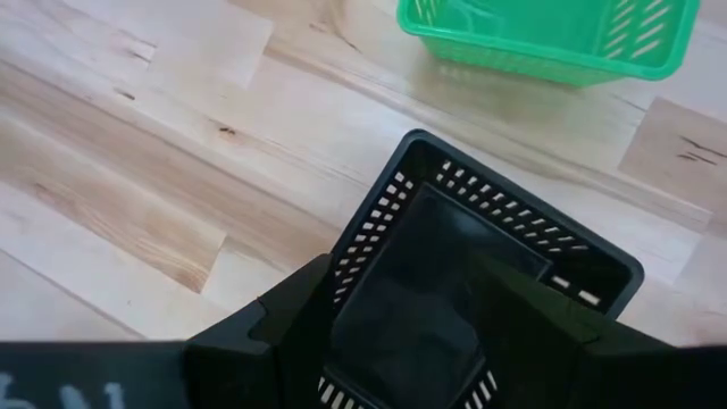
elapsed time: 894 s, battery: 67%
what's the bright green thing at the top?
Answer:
a plastic basket
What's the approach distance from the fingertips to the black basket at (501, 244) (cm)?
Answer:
8.9 cm
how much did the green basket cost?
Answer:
i can't tell what it cost from a photo.
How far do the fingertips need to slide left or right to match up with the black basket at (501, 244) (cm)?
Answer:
6.3 cm to the right
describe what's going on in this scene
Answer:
two plastic baskets with slotted sides, one black and one green, sit on a light wood surface. the green one is partly cut off at the top edge, and dark gripper fingers reach in from the bottom over the black one. the black basket looks empty.
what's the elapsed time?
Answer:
894 s
